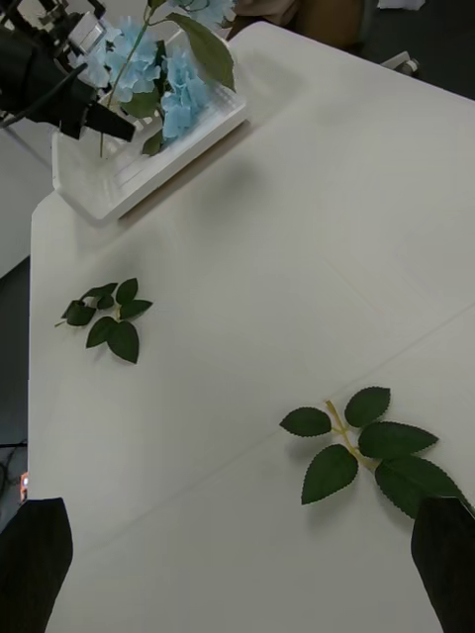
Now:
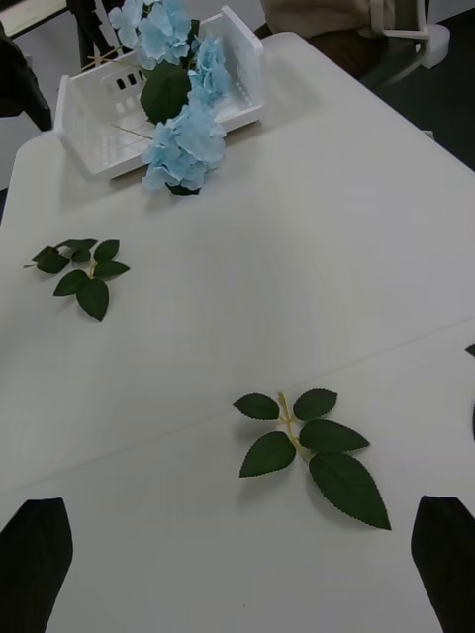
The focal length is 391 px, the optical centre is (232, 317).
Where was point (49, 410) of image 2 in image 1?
[105, 464]
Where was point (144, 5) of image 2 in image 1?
[108, 42]
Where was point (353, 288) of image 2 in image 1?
[382, 269]
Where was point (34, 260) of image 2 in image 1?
[63, 317]
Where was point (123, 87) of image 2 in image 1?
hidden
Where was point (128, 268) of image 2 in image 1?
[150, 303]
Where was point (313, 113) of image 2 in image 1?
[299, 96]
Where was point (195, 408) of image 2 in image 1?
[243, 435]
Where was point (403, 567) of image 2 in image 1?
out of view
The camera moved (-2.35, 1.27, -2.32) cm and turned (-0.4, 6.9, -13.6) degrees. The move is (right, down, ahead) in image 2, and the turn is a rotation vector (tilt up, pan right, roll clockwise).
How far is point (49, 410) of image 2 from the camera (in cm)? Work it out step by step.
Match in image 1: (105, 464)
Lens distortion: small
Without the rotation = (105, 464) rotated by (0.4, -6.9, 13.6) degrees = (18, 427)
Shift in x = 18 - 49 = -31 px
Pixels from centre = 18 - 232 = -214 px
Depth = (focal length * move right - pixels from centre * move ahead) / shift = (391 * (-2.35) - (-214) * (-2.32)) / (-31) = (-918.85 - 496.48) / (-31) = -1415.33 / (-31) = 45.7 cm
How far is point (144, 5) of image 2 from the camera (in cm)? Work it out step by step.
Match in image 1: (108, 42)
Lens distortion: too large to triangulate
Depth ~ 71.6 cm
